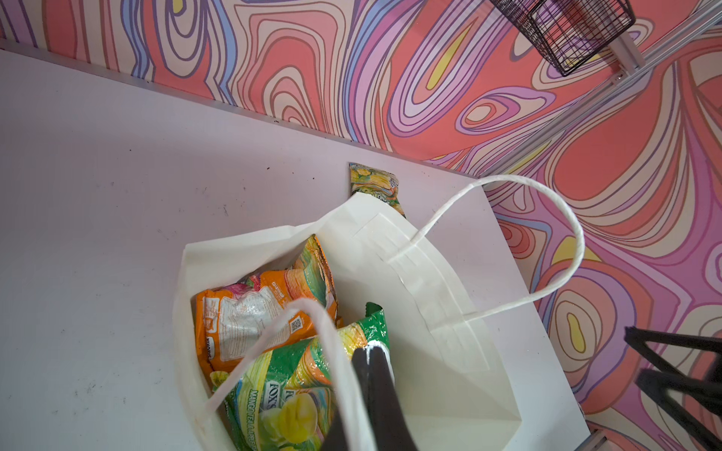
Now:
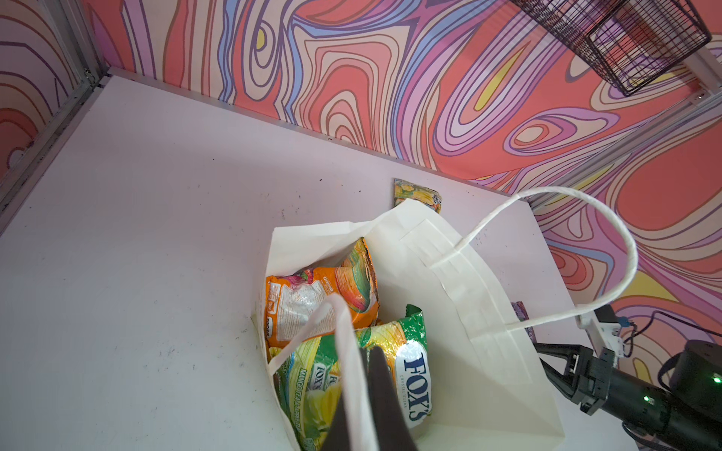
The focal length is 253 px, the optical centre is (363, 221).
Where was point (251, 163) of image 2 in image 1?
[181, 153]
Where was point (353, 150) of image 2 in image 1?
[303, 133]
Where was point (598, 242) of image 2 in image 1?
[538, 213]
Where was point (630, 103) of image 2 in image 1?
[565, 82]
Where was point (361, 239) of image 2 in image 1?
[312, 237]
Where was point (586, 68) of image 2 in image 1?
[528, 47]
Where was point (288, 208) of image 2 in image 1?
[231, 203]
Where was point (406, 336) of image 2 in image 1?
[367, 338]
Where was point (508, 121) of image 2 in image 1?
[459, 100]
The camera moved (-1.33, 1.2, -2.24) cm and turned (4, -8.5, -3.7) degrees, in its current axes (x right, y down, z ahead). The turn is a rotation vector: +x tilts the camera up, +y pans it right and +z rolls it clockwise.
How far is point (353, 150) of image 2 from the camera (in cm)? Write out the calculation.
In image 1: (303, 133)
Lens distortion: small
With the camera's turn undone = (303, 133) rotated by (-4, 8.5, 3.7) degrees = (347, 152)
Shift in x = 347 - 353 = -6 px, too small to triangulate
Depth ≈ 61.4 cm
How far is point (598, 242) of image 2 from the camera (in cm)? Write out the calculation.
In image 1: (538, 213)
Lens distortion: small
With the camera's turn undone = (538, 213) rotated by (-4, 8.5, 3.7) degrees = (600, 245)
Shift in y = 245 - 242 = 3 px, too small to triangulate
Depth ≈ 73.0 cm
